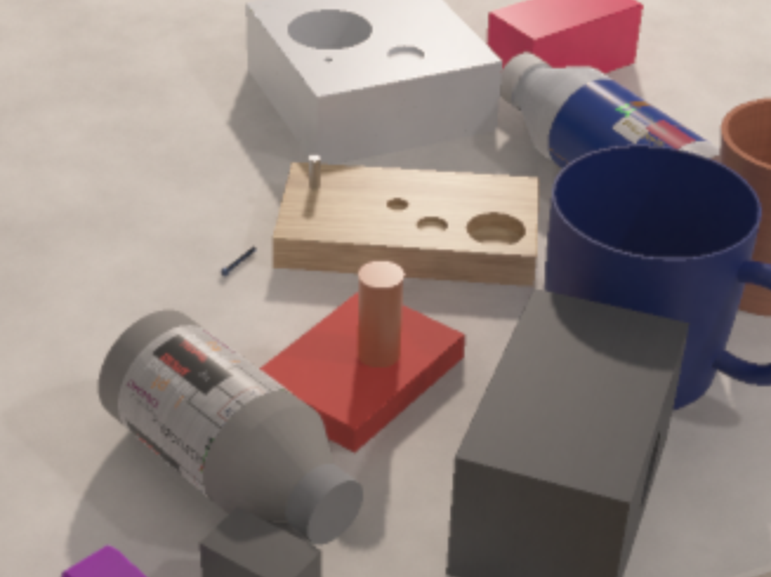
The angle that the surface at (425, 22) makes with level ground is 0 degrees.
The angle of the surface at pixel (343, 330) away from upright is 90 degrees.
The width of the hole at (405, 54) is 21 mm.
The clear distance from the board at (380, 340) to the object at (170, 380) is 14 mm.
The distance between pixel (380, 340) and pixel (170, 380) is 105 mm.
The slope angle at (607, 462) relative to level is 0 degrees.
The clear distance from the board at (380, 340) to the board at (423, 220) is 29 mm.
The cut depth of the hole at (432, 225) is 3 mm.
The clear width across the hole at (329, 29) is 49 mm.
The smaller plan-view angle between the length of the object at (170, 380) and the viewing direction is 45 degrees.
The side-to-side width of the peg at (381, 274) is 20 mm.
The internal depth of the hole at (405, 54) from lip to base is 3 mm.
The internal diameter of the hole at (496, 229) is 30 mm.
